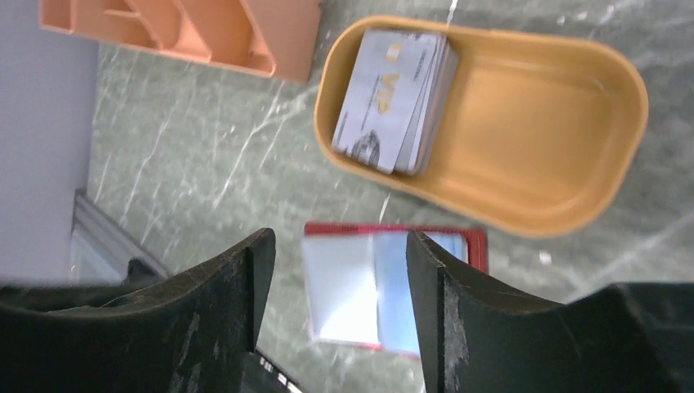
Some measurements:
Tell me how far it is between the orange tray @ (539, 131) and the spot at (293, 287). I need it in cm. Answer: The actual distance between the orange tray @ (539, 131) and the spot at (293, 287) is close to 25.1 centimeters.
Can you tell how far the orange tray @ (539, 131) is from the camera in cm? Answer: In camera coordinates, the orange tray @ (539, 131) has a depth of 21.9 centimeters.
What's the difference between how far the spot at (127, 24) is and how far the spot at (588, 160) is from the camera in cm? Answer: The depth gap between the spot at (588, 160) and the farther spot at (127, 24) is 18.3 centimeters.
What's the camera's distance to the spot at (143, 135) in cm? Answer: The depth of the spot at (143, 135) is 46.6 centimeters.
What is the depth value of the spot at (293, 287) in cm? Answer: The scene depth at the spot at (293, 287) is 34.6 centimeters.
Looking at this photo, what's the depth of the spot at (495, 188) in cm? Answer: The estimated depth of the spot at (495, 188) from the camera is 23.6 centimeters.
Work out how far the spot at (29, 98) is from the camera's viewpoint. I need it in cm. Answer: The camera is separated from the spot at (29, 98) by 48.7 centimeters.
